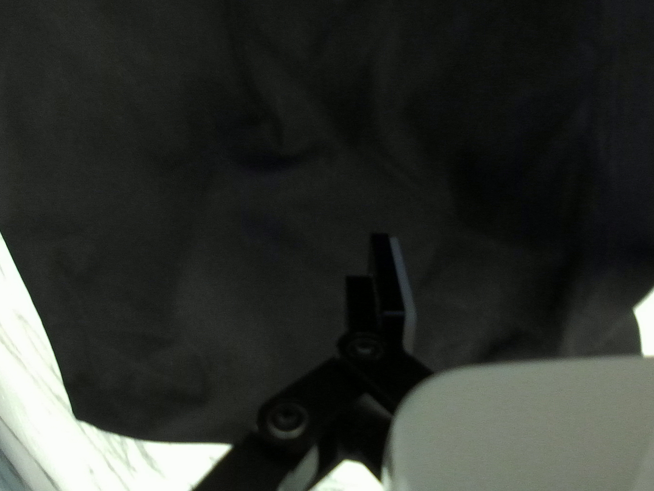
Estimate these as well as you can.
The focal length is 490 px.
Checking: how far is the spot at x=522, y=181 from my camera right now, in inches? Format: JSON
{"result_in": 6.9}
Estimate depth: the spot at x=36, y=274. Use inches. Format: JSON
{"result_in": 12.2}
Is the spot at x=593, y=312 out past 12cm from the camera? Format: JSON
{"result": true}
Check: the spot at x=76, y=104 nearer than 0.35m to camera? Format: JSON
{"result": true}
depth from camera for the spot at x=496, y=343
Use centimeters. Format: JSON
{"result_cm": 20.1}
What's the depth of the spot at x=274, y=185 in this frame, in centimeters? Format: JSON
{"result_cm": 21.9}
